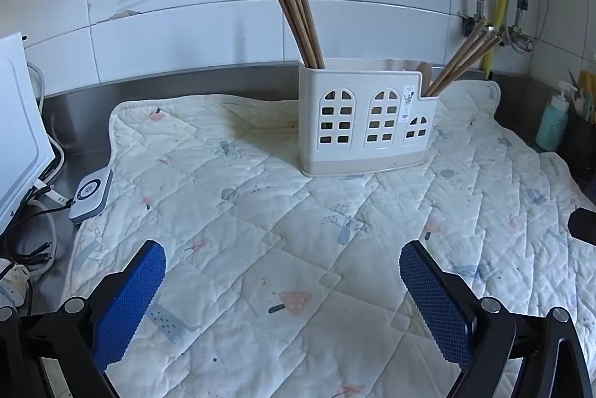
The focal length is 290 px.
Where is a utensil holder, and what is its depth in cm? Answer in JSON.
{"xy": [365, 118], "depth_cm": 34.7}
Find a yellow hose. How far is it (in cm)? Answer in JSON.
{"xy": [498, 18], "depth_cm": 43.8}
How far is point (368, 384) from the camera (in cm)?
15.9
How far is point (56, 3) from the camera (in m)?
0.336
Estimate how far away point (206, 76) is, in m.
0.445
